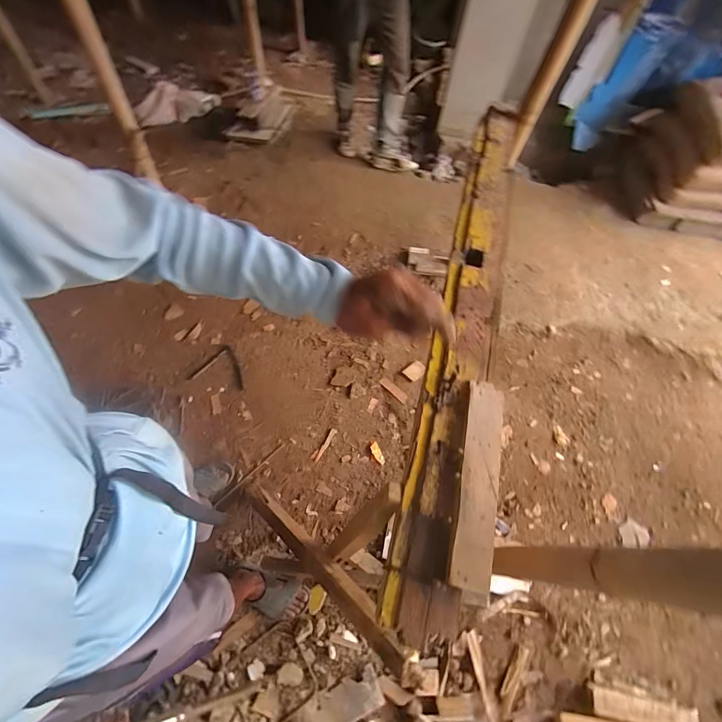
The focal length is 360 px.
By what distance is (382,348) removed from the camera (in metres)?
1.594

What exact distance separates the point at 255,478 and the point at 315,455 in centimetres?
22.9

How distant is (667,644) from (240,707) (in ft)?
4.481

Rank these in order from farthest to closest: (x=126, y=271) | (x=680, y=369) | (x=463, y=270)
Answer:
(x=680, y=369), (x=463, y=270), (x=126, y=271)

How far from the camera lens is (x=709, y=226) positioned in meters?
1.961

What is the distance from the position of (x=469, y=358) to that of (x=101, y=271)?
593mm

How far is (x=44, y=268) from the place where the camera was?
0.276 meters

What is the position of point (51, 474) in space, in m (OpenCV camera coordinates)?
(-0.253, 0.093, 0.297)

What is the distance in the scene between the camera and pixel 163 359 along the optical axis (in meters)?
1.527

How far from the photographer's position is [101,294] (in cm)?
164.9

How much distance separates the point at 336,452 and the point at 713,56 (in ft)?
8.828

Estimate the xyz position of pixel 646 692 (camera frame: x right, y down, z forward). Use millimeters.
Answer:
(855, 994, 1092)

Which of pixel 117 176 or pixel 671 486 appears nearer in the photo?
pixel 117 176

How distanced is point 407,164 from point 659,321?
61.42 inches

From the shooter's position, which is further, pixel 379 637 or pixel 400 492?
pixel 379 637

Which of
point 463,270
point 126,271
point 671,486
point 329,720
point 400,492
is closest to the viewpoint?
point 126,271

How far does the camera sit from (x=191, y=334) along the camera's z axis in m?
1.579

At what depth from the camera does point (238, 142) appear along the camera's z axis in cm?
229.6

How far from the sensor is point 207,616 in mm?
647

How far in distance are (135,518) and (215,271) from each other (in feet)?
1.008

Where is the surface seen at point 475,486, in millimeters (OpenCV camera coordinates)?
(184, 200, 584)

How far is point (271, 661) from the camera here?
1.079 m
